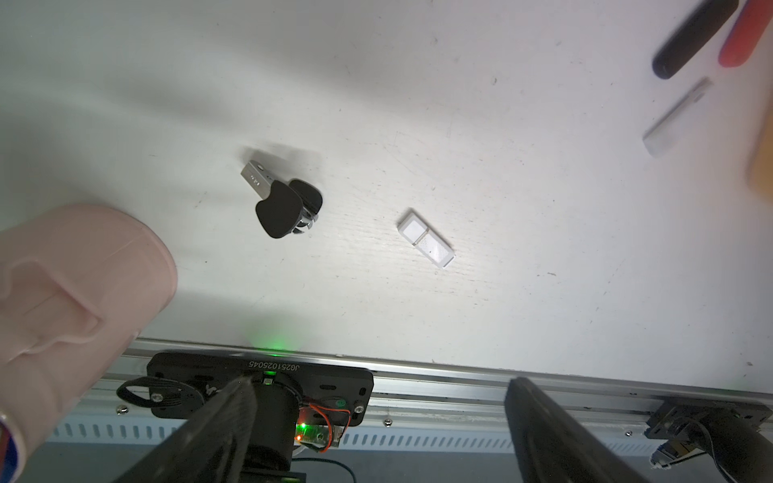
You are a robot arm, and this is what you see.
Input: Up or down relative to the camera picture to get the arm pointing at the black swivel drive at [285, 205]?
Output: up
Input: Do I correct left or right to get aligned with the black swivel drive at [285, 205]?
Output: left
Input: Test item: indicate whether the small white drive at [425, 238] is located left or right of the gripper.
Output: right
Input: How much further along its pointing direction must the tool tip go to reach the level of the black swivel drive at [285, 205] in millimetres?
Output: 91 millimeters
Input: Along the approach vector, what's the offset from the TCP to the small white drive at [425, 238] in millimetres?
Output: 131 millimeters
